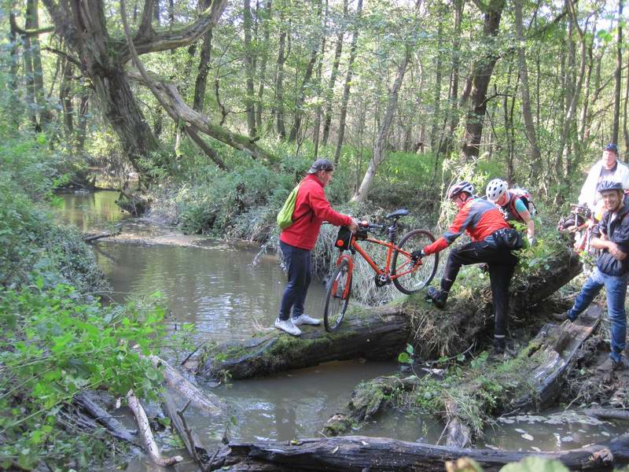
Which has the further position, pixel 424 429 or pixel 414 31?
pixel 414 31

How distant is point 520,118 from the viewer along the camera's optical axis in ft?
55.5

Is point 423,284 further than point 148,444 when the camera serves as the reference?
Yes

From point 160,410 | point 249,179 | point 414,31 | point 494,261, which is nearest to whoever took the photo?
point 160,410

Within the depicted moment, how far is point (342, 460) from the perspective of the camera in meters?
3.85

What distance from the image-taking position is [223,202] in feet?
48.1

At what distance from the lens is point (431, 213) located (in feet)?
42.9

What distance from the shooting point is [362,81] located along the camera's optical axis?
13836mm

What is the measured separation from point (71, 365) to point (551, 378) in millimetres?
4734

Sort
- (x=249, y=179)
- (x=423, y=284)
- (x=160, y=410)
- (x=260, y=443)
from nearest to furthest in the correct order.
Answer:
(x=260, y=443), (x=160, y=410), (x=423, y=284), (x=249, y=179)

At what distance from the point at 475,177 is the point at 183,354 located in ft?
20.3

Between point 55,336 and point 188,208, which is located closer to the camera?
point 55,336

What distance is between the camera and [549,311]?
7.40 metres

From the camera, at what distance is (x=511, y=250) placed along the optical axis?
626 centimetres

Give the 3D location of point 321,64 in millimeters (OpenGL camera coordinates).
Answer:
(244, 6243, -19688)

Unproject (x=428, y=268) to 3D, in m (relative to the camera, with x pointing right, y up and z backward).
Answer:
(1.74, -0.50, -8.27)

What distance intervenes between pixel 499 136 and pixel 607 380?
932 cm

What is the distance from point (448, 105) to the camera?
1396 centimetres

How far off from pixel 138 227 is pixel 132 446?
11466 mm

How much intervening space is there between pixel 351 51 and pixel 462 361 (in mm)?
10247

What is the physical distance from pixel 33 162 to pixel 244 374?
13.1ft

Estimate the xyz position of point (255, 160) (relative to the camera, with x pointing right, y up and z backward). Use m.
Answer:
(-1.74, 2.22, -15.80)

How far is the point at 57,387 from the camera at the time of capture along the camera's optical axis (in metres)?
3.11
